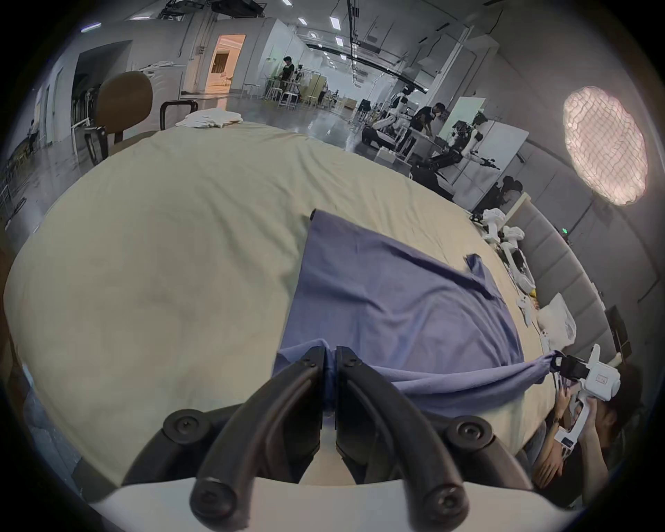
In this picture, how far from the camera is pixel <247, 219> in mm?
310
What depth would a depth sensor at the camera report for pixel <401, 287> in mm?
338
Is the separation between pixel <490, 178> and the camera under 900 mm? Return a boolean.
false
